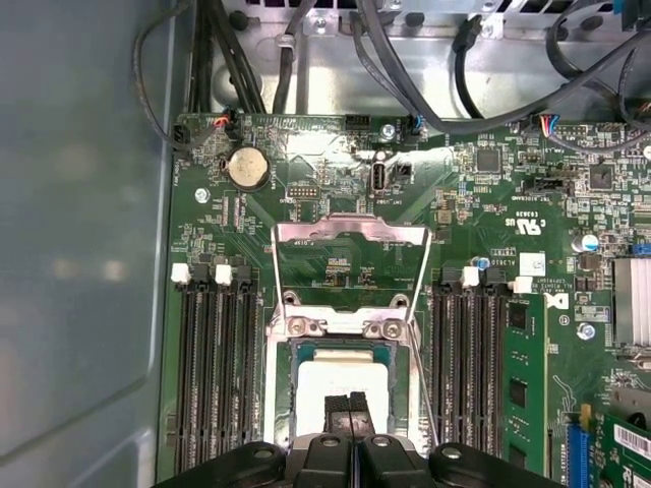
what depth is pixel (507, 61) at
22.4 cm

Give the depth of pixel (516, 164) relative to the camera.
20.6 cm

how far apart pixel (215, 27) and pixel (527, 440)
25.7 cm

